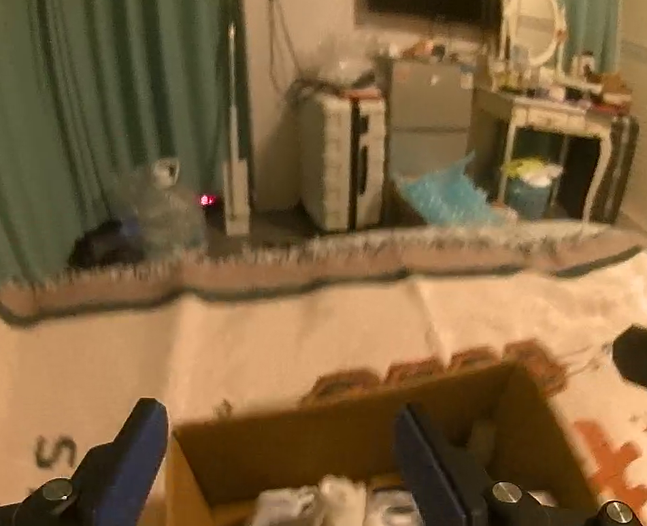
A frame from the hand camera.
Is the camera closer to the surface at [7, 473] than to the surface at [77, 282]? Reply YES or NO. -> YES.
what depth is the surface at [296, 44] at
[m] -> 1.75
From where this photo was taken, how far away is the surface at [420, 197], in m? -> 1.54
